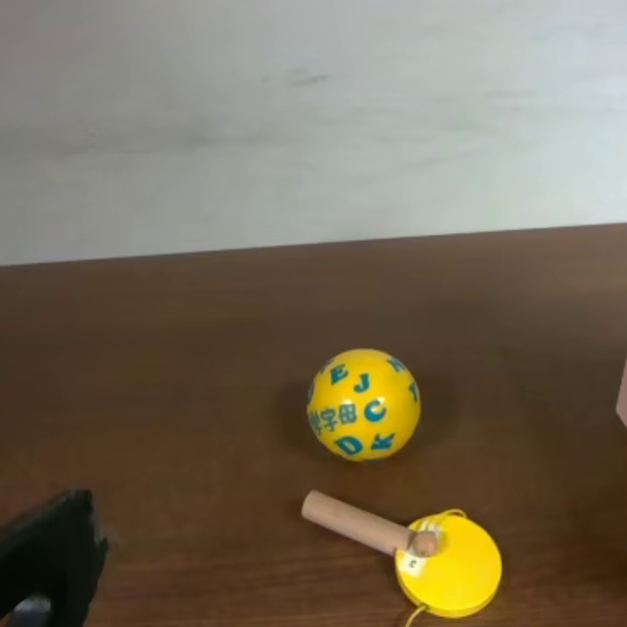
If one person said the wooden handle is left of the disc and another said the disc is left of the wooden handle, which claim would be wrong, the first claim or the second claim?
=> the second claim
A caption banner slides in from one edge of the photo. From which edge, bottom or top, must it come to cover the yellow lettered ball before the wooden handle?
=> top
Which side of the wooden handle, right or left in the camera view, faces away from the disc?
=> left
